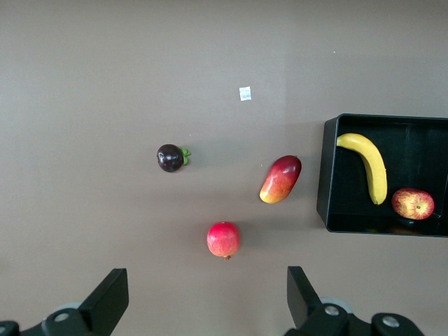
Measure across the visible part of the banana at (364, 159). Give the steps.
Actual size ~ 16.6 cm
Edge pixels: (348, 133), (386, 193)
Size in the image = sqrt((386 - 348)**2 + (193 - 133)**2) = 71 px
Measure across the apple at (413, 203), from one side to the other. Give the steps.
Actual size ~ 6.8 cm
Edge pixels: (413, 188), (413, 219)
Size in the image = 219 - 188 = 31 px
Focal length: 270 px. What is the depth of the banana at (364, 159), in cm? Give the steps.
Distance from the camera = focal length * actual size / size in the image = 270 * 16.6 / 71 = 63.1 cm
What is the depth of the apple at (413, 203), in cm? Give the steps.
Distance from the camera = focal length * actual size / size in the image = 270 * 6.8 / 31 = 59.2 cm
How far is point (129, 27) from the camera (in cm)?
59.8
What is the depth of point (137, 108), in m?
0.623
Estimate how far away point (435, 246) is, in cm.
66.1
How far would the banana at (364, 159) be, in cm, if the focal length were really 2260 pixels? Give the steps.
Distance from the camera = focal length * actual size / size in the image = 2260 * 16.6 / 71 = 528.4 cm
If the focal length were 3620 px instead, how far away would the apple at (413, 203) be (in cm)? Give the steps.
Distance from the camera = focal length * actual size / size in the image = 3620 * 6.8 / 31 = 794.1 cm
